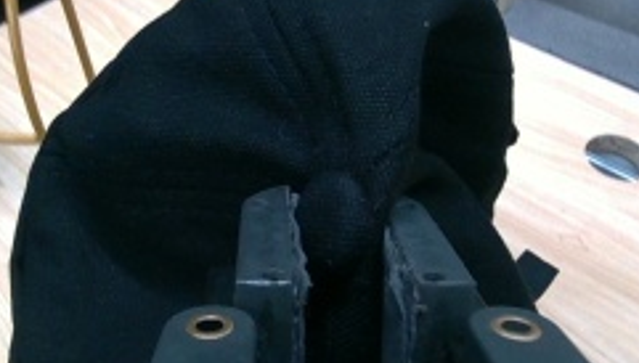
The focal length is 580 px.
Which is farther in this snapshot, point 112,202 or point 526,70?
point 526,70

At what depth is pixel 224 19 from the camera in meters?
0.126

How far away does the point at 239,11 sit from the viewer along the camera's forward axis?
0.409ft

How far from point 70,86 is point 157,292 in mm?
448

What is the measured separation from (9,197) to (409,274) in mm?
435

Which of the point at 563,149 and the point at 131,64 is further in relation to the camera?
the point at 563,149

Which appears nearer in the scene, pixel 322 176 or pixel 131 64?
pixel 322 176

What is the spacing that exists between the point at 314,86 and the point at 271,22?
19mm

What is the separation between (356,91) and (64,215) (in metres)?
0.093

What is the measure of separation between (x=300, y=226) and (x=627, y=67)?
161.6 centimetres

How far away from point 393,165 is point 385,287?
0.022 m

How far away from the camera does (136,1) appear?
24.27 inches

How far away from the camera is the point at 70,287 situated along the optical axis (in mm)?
146

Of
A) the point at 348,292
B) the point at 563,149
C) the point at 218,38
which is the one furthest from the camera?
the point at 563,149

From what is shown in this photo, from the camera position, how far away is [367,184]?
10.1 centimetres

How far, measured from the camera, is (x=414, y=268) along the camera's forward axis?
81 mm

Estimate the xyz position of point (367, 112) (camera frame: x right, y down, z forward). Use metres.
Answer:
(0.008, -0.012, 0.104)

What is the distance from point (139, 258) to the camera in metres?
0.139

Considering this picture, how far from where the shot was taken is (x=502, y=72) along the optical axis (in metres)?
0.176

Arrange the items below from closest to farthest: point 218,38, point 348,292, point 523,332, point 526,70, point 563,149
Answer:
point 523,332
point 348,292
point 218,38
point 563,149
point 526,70

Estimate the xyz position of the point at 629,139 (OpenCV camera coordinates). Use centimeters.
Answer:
(24.9, -3.4, 48.4)

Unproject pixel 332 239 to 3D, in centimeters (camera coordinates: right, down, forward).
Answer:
(0.2, 1.0, 9.5)

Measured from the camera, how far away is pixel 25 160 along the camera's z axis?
18.07 inches
